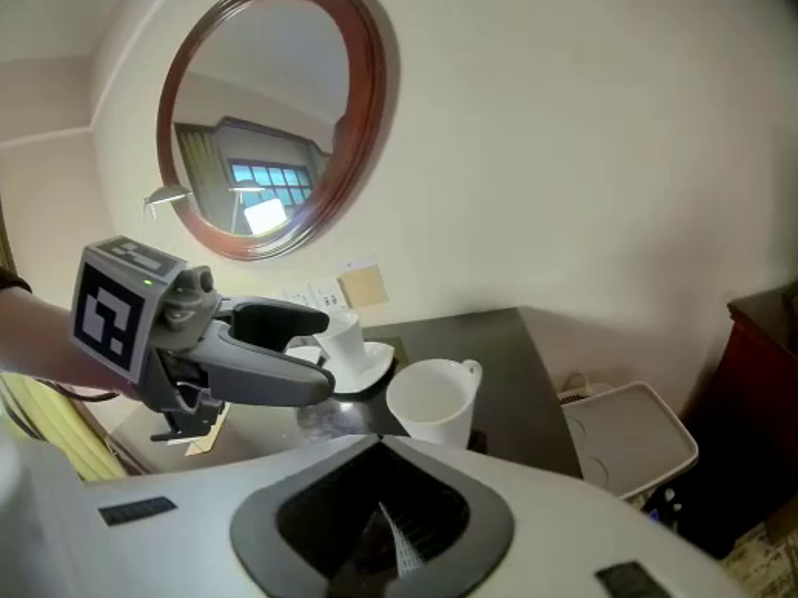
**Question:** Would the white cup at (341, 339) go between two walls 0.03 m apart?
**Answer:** no

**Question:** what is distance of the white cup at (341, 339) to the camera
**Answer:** ~0.365 m

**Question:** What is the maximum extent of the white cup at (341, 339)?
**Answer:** ~0.110 m

